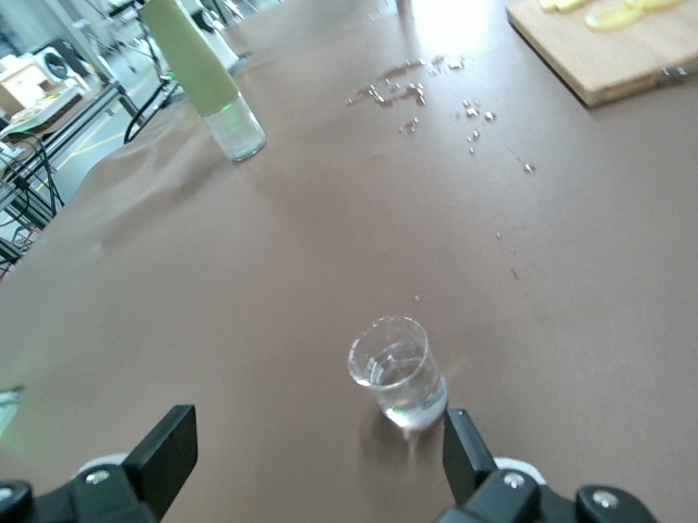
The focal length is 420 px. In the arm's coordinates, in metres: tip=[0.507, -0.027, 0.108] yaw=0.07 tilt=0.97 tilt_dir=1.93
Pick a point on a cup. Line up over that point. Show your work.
Cup: at (390, 362)
Spot straight below the gripper: (410, 500)
Gap right in the picture ≈ -0.004 m
Gap up in the picture ≈ 0.090 m
Picture right, in the arm's axes = (cos(yaw), sin(yaw)) = (cos(0.07), sin(0.07)) = (0.998, 0.070)
Picture up, in the arm's axes = (-sin(yaw), cos(yaw)) = (-0.070, 0.998)
Move = gap right × picture right + gap up × picture up = -0.004 × (0.998, 0.070) + 0.090 × (-0.070, 0.998) = (-0.010, 0.090) m
Target = tip + move = (0.507, -0.027) + (-0.010, 0.090) = (0.497, 0.063) m
Length of the move = √((-0.010)² + 0.090²) = 0.091 m
Lined up before the move (within 0.02 m)? 0.091 ≥ 0.02, so no
